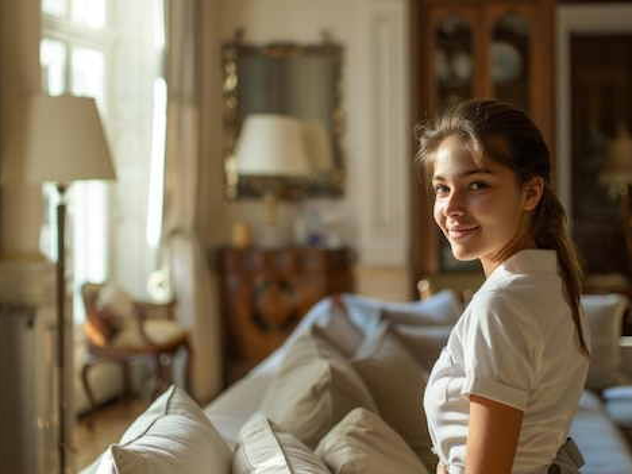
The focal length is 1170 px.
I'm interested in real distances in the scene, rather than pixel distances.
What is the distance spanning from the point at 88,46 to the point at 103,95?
1.17 feet

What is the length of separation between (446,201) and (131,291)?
6007 millimetres

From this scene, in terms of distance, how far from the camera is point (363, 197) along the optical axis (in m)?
7.99

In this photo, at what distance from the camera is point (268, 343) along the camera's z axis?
7.68 metres

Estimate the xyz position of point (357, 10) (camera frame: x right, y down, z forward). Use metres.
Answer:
(0.28, -1.55, 7.96)

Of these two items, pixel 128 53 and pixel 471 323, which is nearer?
pixel 471 323

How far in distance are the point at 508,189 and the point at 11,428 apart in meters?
3.20

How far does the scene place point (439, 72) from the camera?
24.5ft

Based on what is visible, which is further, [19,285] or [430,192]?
[19,285]

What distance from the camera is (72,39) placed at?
6.64 meters

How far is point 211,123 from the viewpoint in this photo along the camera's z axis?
7.98m

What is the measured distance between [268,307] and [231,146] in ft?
3.90

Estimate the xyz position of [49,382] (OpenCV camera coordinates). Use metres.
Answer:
(-1.02, 0.56, 4.51)

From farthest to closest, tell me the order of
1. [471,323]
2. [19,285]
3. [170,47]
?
[170,47] > [19,285] > [471,323]

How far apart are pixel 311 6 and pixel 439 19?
40.6 inches

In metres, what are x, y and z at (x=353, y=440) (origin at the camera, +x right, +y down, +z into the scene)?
(0.08, 0.42, 2.42)

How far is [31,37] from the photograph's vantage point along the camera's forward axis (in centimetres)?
449

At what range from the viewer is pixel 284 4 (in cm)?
806

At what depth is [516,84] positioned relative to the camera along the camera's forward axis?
24.4 feet

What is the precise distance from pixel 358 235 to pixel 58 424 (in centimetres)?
379

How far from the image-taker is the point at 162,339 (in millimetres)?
6338

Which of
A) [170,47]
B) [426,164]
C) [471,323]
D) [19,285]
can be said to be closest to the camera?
[471,323]

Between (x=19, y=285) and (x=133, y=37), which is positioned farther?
(x=133, y=37)
